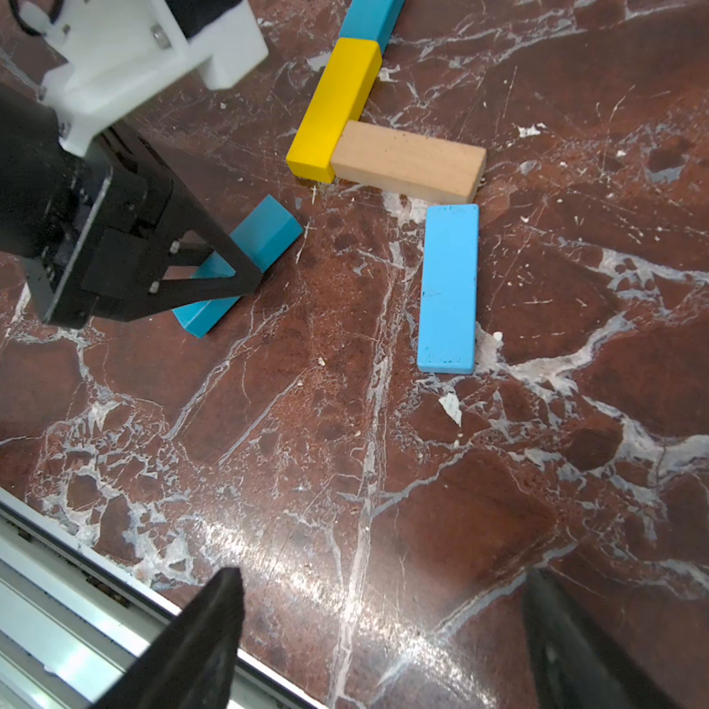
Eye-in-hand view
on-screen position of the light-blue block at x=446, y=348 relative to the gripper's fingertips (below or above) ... above
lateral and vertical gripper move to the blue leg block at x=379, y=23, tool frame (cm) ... left: 0.4 / up: 15.4
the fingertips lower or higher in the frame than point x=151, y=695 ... higher
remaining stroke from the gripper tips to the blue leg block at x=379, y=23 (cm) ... 26.5
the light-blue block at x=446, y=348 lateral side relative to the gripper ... right
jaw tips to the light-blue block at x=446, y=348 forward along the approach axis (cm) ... 12.3
